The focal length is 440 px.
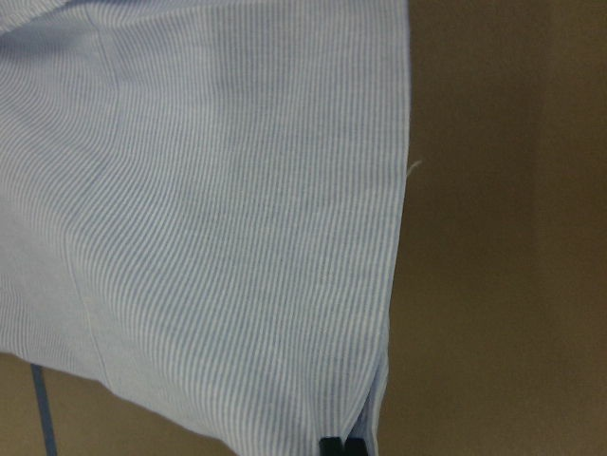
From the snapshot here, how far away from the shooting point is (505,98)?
0.20m

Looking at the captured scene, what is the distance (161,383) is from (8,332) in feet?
0.51

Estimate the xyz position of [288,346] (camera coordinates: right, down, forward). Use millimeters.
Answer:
(-7, 50, 184)

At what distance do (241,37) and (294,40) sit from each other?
2.5cm

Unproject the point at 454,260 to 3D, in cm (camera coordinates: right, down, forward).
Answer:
(7.4, 1.7, 21.5)

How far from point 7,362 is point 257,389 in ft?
0.75

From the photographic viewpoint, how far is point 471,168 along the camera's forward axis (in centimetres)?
20.7

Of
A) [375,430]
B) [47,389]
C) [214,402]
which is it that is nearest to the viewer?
[375,430]

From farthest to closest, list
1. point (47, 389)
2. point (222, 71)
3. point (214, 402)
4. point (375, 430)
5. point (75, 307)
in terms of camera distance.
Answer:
point (47, 389), point (75, 307), point (222, 71), point (214, 402), point (375, 430)

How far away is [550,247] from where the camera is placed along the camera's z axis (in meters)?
0.20

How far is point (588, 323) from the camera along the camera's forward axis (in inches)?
8.00

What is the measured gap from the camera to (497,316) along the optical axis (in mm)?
214

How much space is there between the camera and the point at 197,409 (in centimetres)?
18.9

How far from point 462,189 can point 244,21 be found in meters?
0.13

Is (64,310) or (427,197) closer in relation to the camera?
(427,197)

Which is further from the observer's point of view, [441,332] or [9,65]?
[9,65]

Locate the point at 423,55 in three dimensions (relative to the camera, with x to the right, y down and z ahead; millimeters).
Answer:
(55, -80, 205)

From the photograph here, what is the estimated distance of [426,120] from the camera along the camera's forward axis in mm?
209

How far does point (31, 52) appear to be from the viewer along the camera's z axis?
0.25 m

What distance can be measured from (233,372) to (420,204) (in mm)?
117

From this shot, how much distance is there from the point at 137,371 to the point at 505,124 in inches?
8.45

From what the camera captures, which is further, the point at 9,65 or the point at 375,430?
the point at 9,65

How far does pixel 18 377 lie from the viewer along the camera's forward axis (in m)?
0.30
